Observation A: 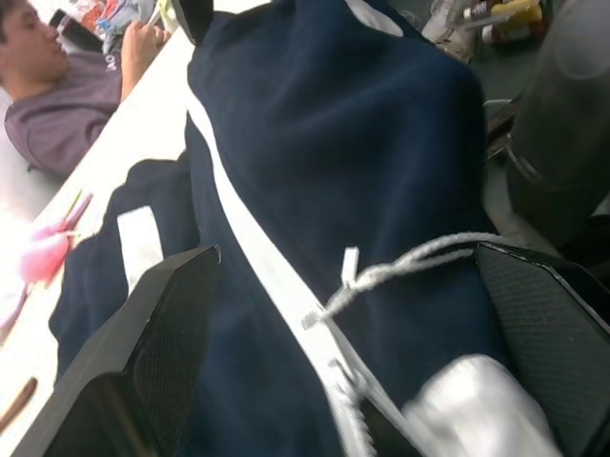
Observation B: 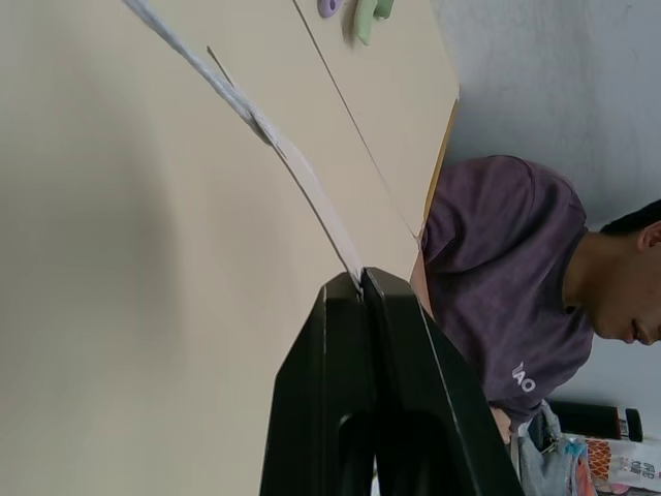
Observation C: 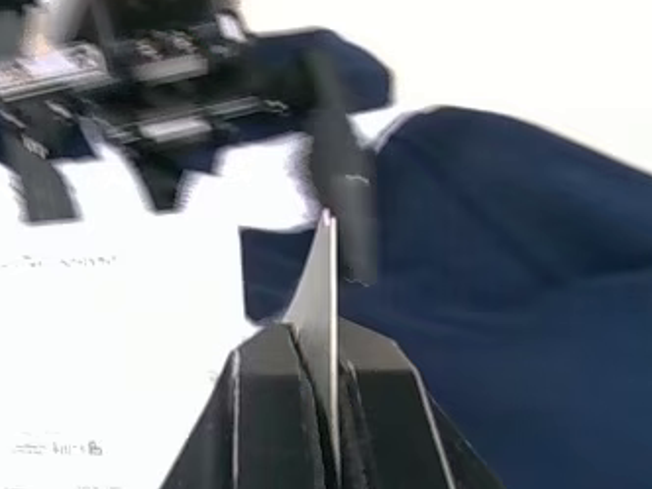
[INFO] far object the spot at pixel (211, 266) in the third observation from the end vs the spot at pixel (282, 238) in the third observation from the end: The spot at pixel (282, 238) in the third observation from the end.
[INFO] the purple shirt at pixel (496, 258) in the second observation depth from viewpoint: 66.0 cm.
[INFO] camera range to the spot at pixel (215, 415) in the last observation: 7.5 cm.
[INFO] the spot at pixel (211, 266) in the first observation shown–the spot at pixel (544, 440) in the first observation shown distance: 8.1 cm.
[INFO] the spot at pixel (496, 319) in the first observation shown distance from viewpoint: 8.9 cm.
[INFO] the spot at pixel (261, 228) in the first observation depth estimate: 13.2 cm.
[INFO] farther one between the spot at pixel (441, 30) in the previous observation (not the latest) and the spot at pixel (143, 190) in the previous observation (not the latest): The spot at pixel (441, 30) in the previous observation (not the latest).
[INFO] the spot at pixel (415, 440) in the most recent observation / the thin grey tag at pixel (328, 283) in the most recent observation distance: 2.7 cm.
